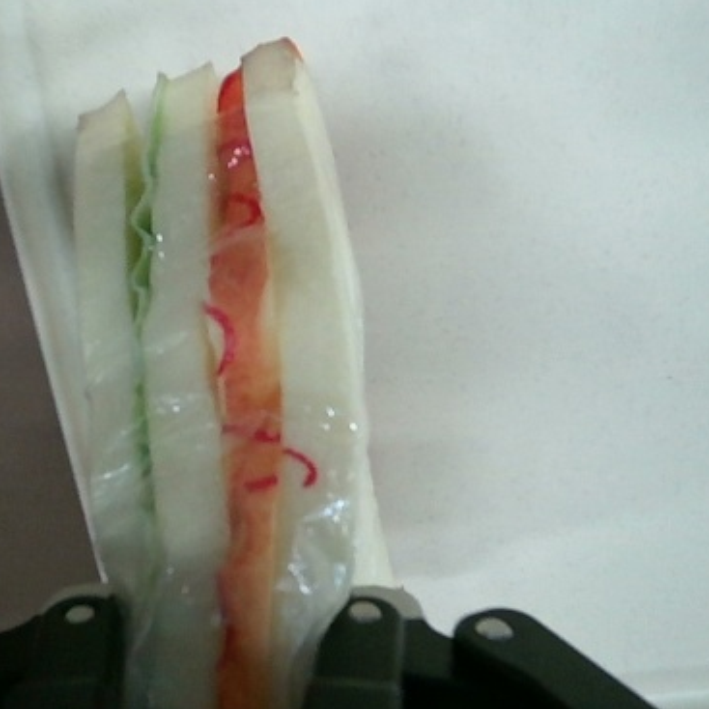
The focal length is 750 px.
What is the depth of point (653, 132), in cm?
18.4
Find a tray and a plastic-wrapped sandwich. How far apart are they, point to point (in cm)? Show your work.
Tray: pixel (619, 66), depth ≈ 17.9 cm
Plastic-wrapped sandwich: pixel (232, 507), depth ≈ 11.1 cm
Gap in the image plane ≈ 12.3 cm
Depth gap = 17.9 - 11.1 = 6.8 cm
Distance = sqrt(gap in the image plane^2 + depth gap^2) = sqrt(12.3^2 + 6.8^2) = 14.1 cm
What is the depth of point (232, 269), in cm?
12.2
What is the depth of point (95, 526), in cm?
11.7
